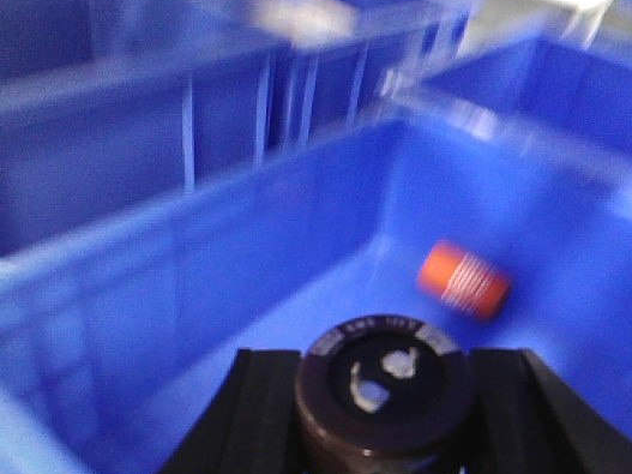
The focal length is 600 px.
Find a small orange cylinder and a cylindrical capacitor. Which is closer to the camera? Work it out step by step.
Small orange cylinder: pixel (462, 280), depth ≈ 53.5 cm
Cylindrical capacitor: pixel (381, 401), depth ≈ 9.4 cm
Comparison: 9.4 < 53.5
Closer: cylindrical capacitor
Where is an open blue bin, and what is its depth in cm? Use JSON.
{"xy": [180, 287], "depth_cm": 39.9}
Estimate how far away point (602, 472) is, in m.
0.073
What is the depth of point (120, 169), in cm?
45.4
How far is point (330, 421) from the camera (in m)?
0.089
